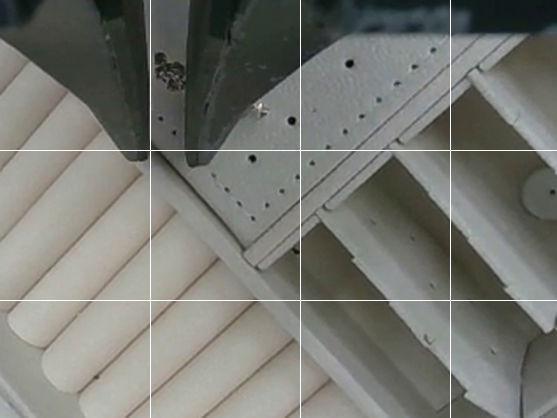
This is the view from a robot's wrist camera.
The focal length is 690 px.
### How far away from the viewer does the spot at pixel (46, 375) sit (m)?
approximately 0.172 m

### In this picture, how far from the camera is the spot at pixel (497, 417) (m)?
approximately 0.150 m

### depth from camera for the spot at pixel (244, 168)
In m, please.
approximately 0.153 m

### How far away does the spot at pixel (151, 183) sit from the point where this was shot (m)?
approximately 0.164 m

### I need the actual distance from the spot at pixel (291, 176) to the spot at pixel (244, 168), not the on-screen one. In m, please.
approximately 0.010 m

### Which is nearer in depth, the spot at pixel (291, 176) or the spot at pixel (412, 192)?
the spot at pixel (291, 176)

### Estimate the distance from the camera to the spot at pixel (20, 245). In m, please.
approximately 0.172 m

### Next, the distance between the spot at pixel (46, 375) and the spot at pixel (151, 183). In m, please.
approximately 0.059 m

